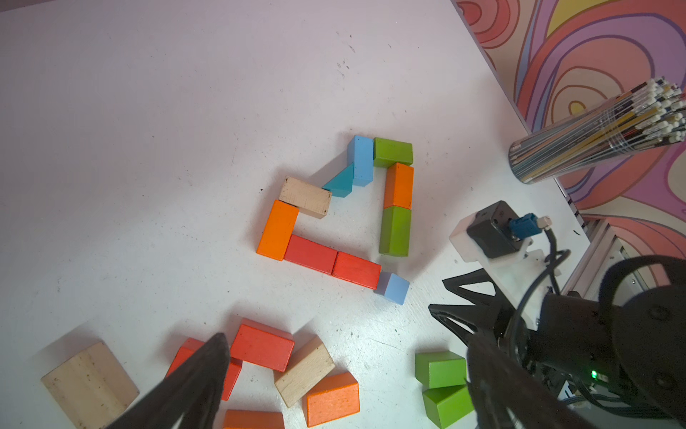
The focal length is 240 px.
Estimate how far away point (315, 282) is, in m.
0.299
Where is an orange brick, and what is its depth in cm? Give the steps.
Pixel: (332, 399)
Edges: (303, 406), (358, 390)
Span in the image = √((358 − 303)² + (406 − 390)²) = 57 px
Real span ≈ 6.1 cm
Depth = focal length × real span / span in the image = 240 × 6.1 / 57 = 25.7 cm
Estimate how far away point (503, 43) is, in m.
0.517
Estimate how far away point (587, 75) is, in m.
0.443
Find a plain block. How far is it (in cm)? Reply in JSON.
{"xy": [311, 364], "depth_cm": 25.4}
